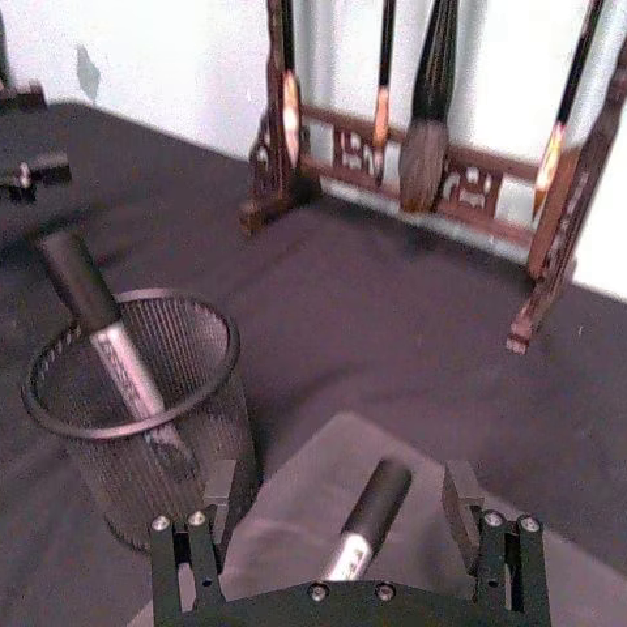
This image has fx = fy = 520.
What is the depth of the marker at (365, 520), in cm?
23.5
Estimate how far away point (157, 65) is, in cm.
61.4
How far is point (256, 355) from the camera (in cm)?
34.5
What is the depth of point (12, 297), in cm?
40.1
